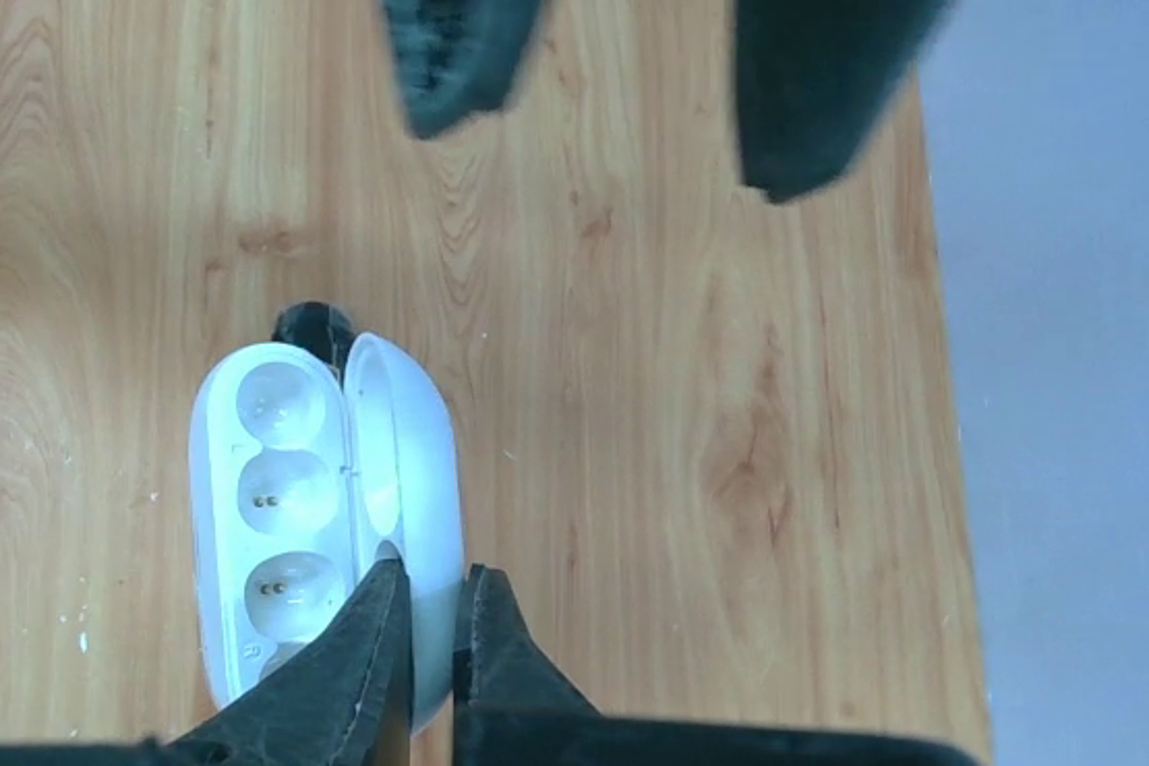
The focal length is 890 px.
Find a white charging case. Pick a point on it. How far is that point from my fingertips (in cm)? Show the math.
Where the fingertips would meet: at (425, 593), depth ≈ 14.9 cm
White charging case: at (319, 450), depth ≈ 14.9 cm
Ahead = object depth − fingertip depth = 14.9 − 14.9 = 0.0 cm
Right of the fingertips ≈ -1.8 cm
Down from the fingertips ≈ -2.4 cm
Distance = √(ahead² + right² + down²) = √(0.0² + (-1.8)² + (-2.4)²) = 3.0 cm
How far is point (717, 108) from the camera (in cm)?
54.1
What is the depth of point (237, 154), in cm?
44.7
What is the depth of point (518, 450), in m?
0.46
